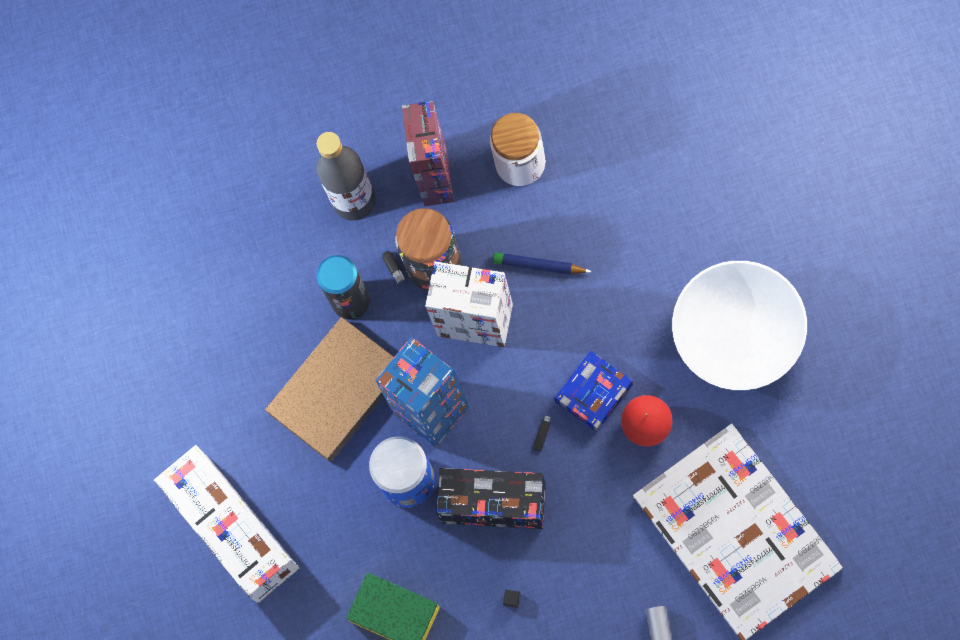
Prompt: Give me the depth of the can at x=402, y=471. Reply in plain English.
Response: That's 277 centimetres.

Prompt: Tell me if the point at x=322, y=413 is nearer to the camera than 100 centimetres.
Response: No

Prompt: Determine whether the plug at x=393, y=266 is positioned at a distance of less than 190 centimetres from the camera.
Response: No

Prompt: What's the camera's distance to the block at x=511, y=598? Reply in plain English.
Response: It's 281 centimetres away.

Prompt: What's the straight distance from the box at x=427, y=153 over to the plug at x=393, y=266? Reply in plain English.
Response: Estimated: 21 centimetres.

Prompt: For this image, determine the depth of the point at x=335, y=511. Reply in plain English.
Response: Looks like 288 centimetres.

Prompt: Distance of the box at x=427, y=153 from the lens? Reply in plain English.
Response: It's 280 centimetres away.

Prompt: What's the range from the camera to the point at x=426, y=272? Reply in plain English.
Response: I'd estimate 285 centimetres.

